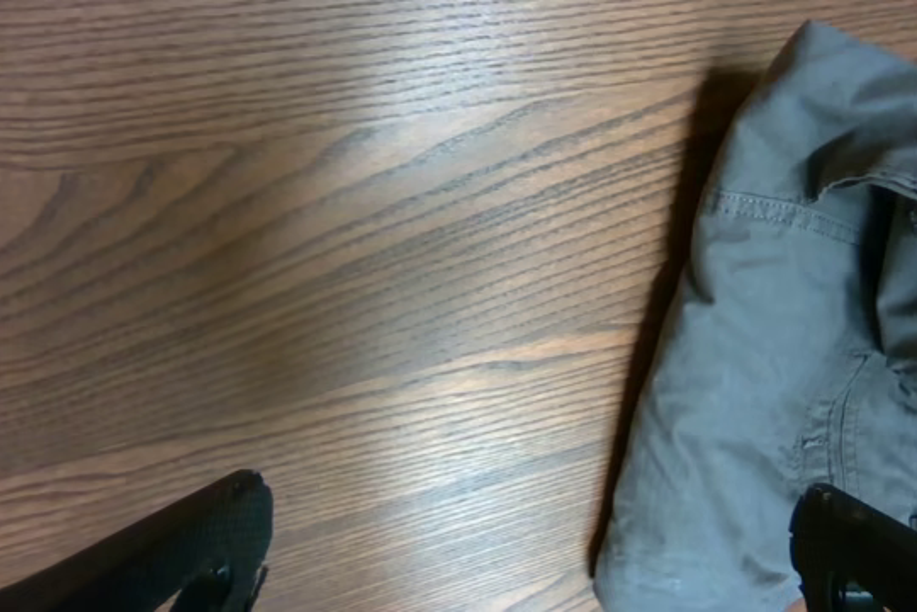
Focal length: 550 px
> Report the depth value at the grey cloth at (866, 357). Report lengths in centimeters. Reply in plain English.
In camera coordinates, the grey cloth at (866, 357) has a depth of 33.0 centimetres.
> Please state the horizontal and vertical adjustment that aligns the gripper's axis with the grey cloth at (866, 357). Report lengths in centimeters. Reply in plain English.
To line the gripper up with the grey cloth at (866, 357) in its own frame, it should move 20.0 centimetres to the right and 10.0 centimetres down.
